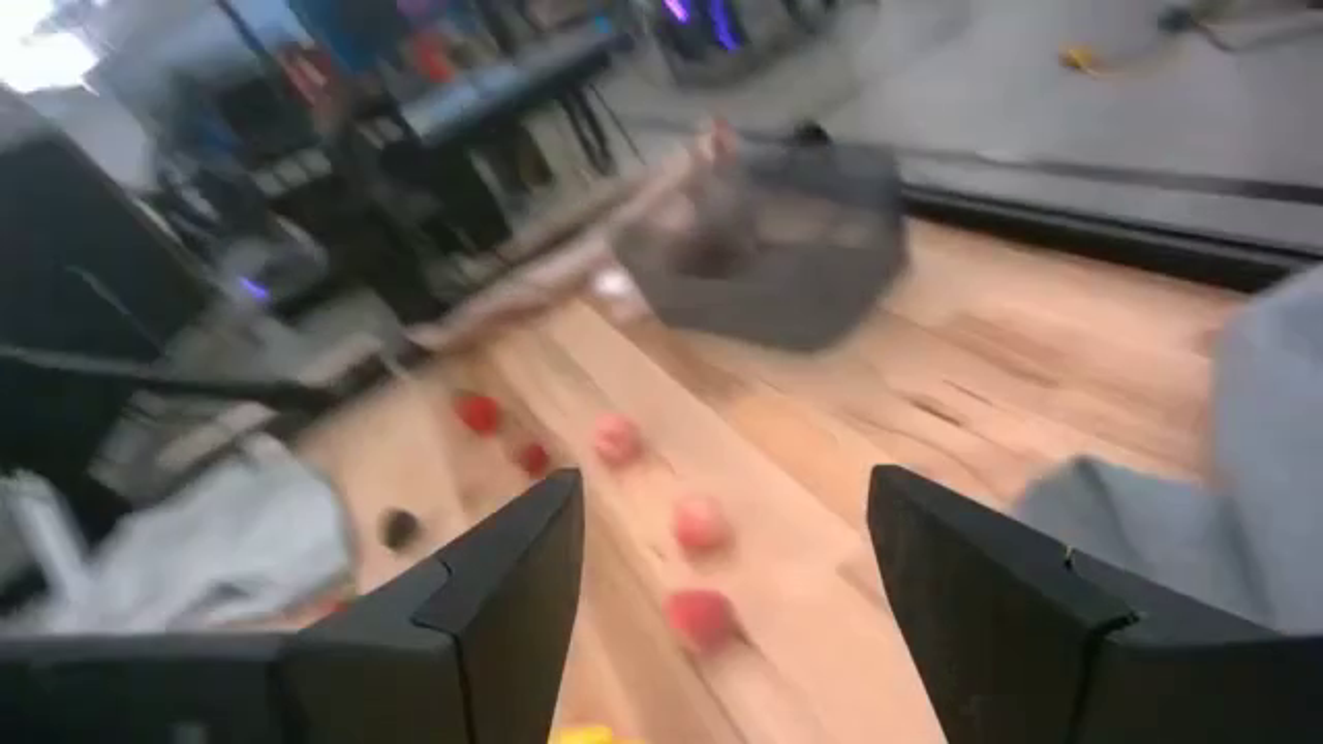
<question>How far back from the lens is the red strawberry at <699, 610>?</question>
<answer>~0.295 m.</answer>
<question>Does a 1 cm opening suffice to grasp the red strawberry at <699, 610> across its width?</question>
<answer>Nope.</answer>
